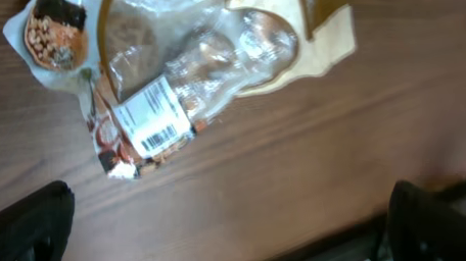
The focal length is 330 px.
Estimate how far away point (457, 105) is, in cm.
42.0
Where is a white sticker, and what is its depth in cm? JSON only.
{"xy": [152, 116], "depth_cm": 21.0}
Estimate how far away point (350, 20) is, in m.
0.284
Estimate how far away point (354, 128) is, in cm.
35.1
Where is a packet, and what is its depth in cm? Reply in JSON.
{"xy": [177, 30], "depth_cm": 20.5}
